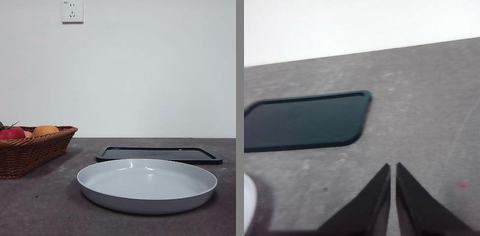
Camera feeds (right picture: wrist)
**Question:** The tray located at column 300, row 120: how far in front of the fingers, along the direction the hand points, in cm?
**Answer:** 27.0 cm

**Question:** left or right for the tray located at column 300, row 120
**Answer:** left

